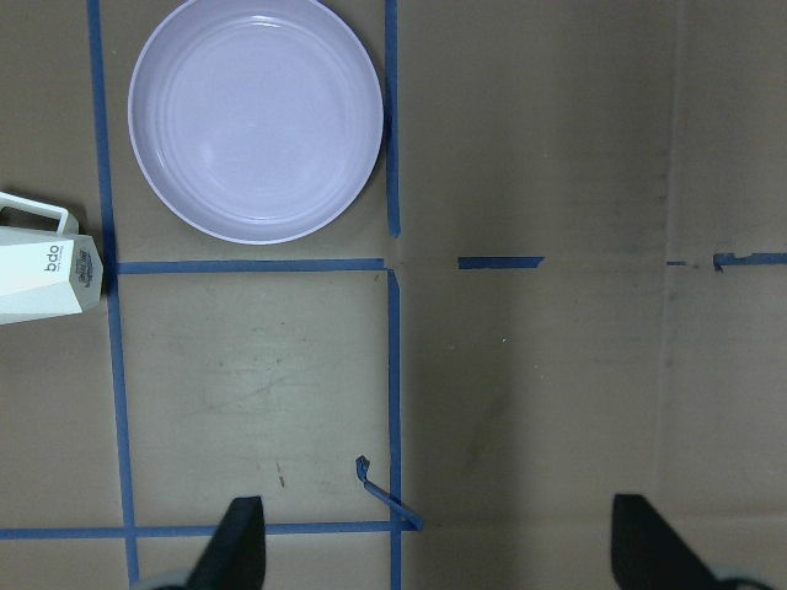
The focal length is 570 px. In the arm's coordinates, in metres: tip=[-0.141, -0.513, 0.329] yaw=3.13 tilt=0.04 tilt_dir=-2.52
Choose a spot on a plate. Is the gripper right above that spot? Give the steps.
Plate: at (255, 103)
Going straight down, the gripper lands at: (400, 329)
Offset right in the picture ≈ -0.116 m
Offset up in the picture ≈ 0.190 m
Picture right, in the arm's axes = (cos(yaw), sin(yaw)) = (cos(3.13), sin(3.13)) = (-1.000, 0.012)
Picture up, in the arm's axes = (-sin(yaw), cos(yaw)) = (-0.012, -1.000)
Move = offset right · picture right + offset up · picture up = -0.116 · (-1.000, 0.012) + 0.190 · (-0.012, -1.000) = (0.114, -0.191) m
New position = tip + move = (-0.141, -0.513) + (0.114, -0.191) = (-0.027, -0.704) m
Distance to move = √(0.114² + (-0.191)²) = 0.222 m
Lined up (within 0.02 m)? 0.222 ≥ 0.02, so no
